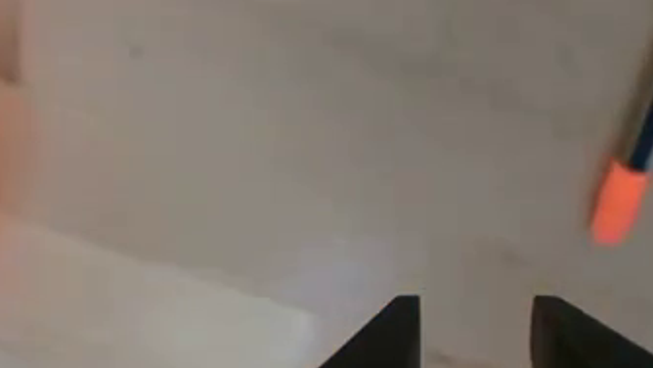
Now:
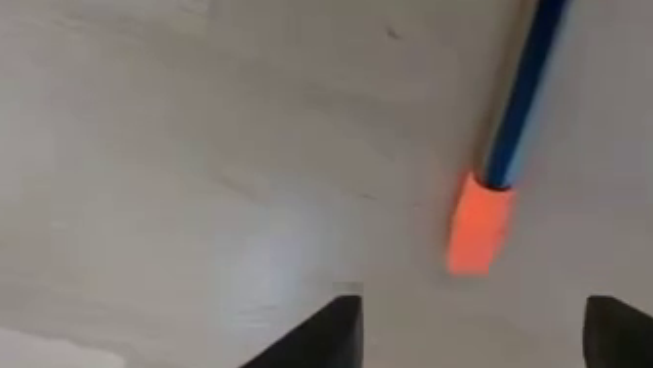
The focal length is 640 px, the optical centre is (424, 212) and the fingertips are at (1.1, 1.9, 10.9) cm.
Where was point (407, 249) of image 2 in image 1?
[558, 222]
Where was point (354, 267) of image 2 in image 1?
[513, 236]
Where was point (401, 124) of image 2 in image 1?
[565, 121]
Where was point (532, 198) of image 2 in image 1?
out of view
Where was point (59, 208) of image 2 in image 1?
[285, 187]
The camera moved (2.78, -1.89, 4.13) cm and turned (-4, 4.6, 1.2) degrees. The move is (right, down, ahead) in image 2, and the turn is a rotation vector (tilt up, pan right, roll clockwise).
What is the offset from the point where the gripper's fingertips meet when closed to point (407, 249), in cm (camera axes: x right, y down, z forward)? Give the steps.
Match in image 1: (558, 222)
Lens distortion: small
With the camera's turn undone = (558, 222) rotated by (4, -4.6, -1.2) degrees = (505, 175)
Disparity in x = 505 - 407 = 98 px
Pixels from centre = 505 - 424 = 81 px
Depth = (focal length * move right - pixels from centre * move ahead) / disparity = (640 * 2.78 - 81 * 4.13) / 98 = (1779.2 - 334.53) / 98 = 1444.67 / 98 = 14.7 cm
Right of the camera = (x - centre x) * depth / focal length = (407 - 424) * 14.7 / 640 = -0.4 cm
Down from the camera = (y - centre y) * depth / focal length = (249 - 212) * 14.7 / 640 = 0.8 cm
Offset = (right, down, depth) - fingertips = (-0.4, 0.8, 14.7) - (1.1, 1.9, 10.9) = (-1.5, -1.1, 3.8) cm
Between the fingers? no
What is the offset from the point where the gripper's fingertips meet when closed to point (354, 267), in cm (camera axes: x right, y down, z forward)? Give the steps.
Match in image 1: (513, 236)
Lens distortion: small
With the camera's turn undone = (513, 236) rotated by (4, -4.6, -1.2) degrees = (461, 190)
Disparity in x = 461 - 354 = 107 px
Pixels from centre = 461 - 424 = 37 px
Depth = (focal length * move right - pixels from centre * move ahead) / disparity = (640 * 2.78 - 37 * 4.13) / 107 = (1779.2 - 152.81) / 107 = 1626.39 / 107 = 15.2 cm
Right of the camera = (x - centre x) * depth / focal length = (354 - 424) * 15.2 / 640 = -1.7 cm
Down from the camera = (y - centre y) * depth / focal length = (267 - 212) * 15.2 / 640 = 1.3 cm
Offset = (right, down, depth) - fingertips = (-1.7, 1.3, 15.2) - (1.1, 1.9, 10.9) = (-2.8, -0.6, 4.3) cm
Between the fingers? no
